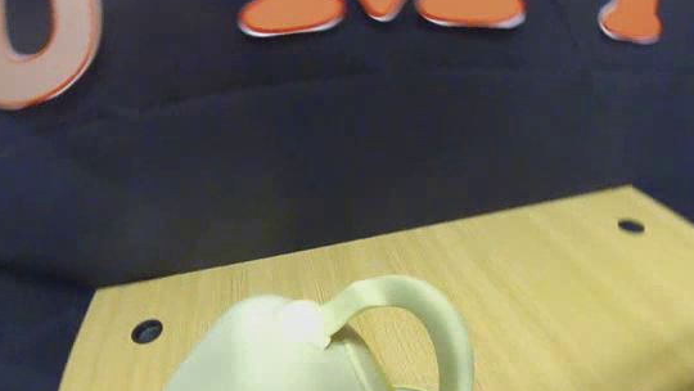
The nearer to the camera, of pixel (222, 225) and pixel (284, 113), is pixel (284, 113).
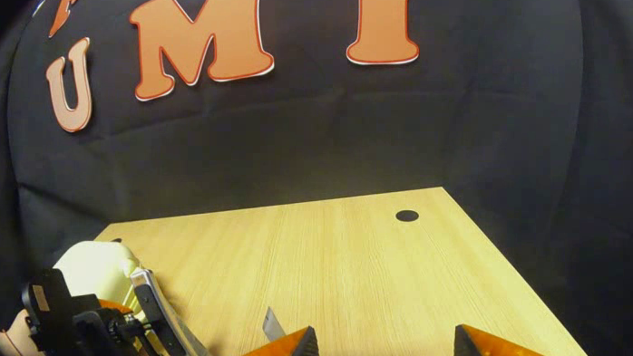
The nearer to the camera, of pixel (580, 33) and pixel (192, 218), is pixel (580, 33).
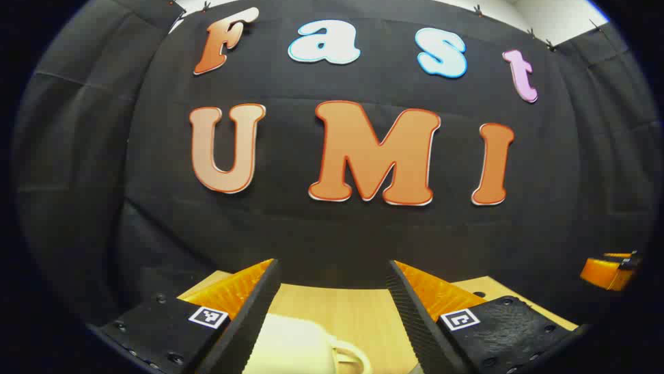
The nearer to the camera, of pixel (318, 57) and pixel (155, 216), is pixel (318, 57).
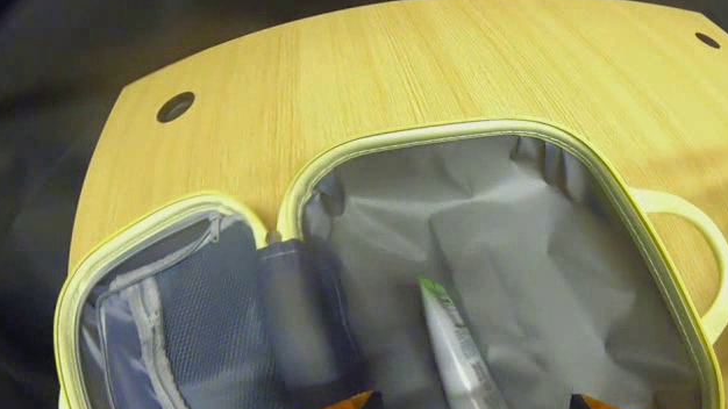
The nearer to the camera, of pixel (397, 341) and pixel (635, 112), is pixel (397, 341).
